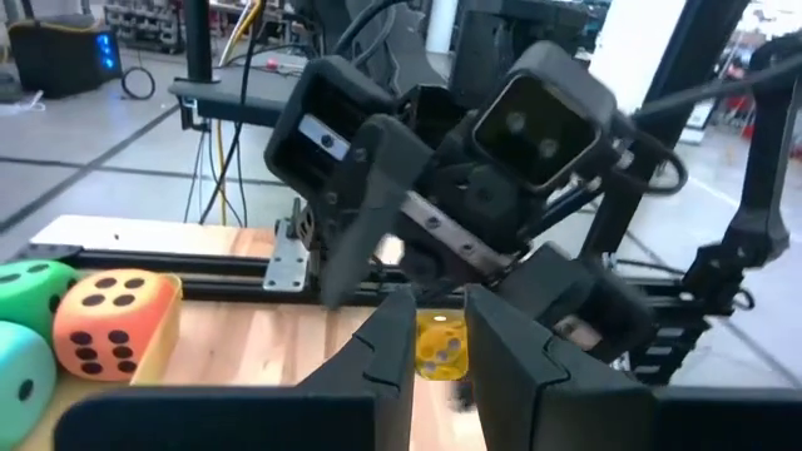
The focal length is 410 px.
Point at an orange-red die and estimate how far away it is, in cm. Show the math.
Pixel: (115, 305)
Edges: (65, 296), (148, 340)
Span in pixels = sqrt((148 - 65)**2 + (340 - 296)**2) = 94 px
Physical span ~ 8.3 cm
Depth = focal length * physical span / span in pixels = 410 * 8.3 / 94 = 36.2 cm
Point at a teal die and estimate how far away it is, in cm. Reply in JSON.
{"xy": [26, 355], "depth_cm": 32.8}
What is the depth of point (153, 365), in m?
0.368
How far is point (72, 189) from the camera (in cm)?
234.4
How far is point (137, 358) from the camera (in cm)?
37.5
